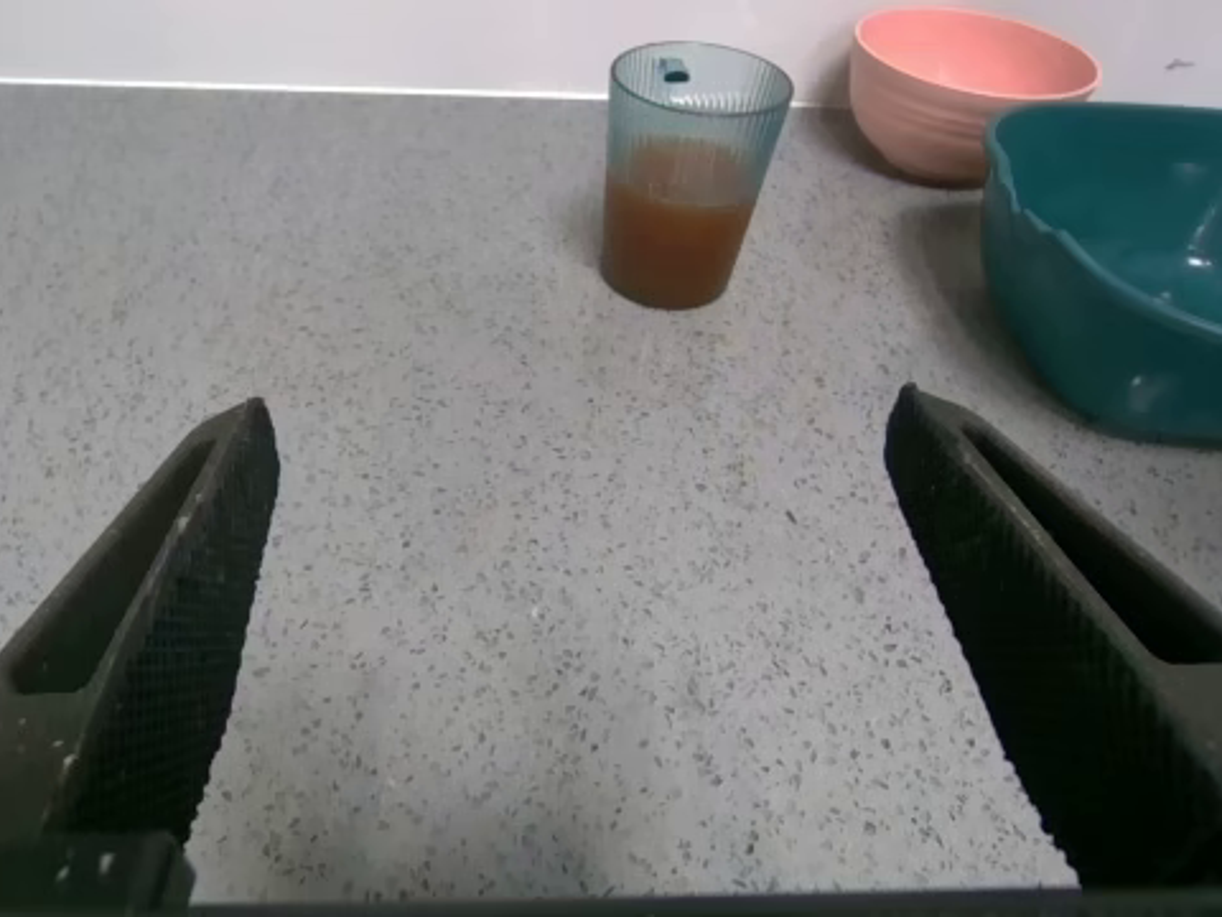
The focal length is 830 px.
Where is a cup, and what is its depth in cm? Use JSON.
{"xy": [698, 174], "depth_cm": 37.4}
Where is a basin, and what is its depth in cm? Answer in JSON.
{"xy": [1179, 268], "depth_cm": 46.5}
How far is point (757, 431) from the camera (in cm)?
37.0
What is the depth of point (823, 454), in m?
0.36
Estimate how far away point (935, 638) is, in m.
0.30
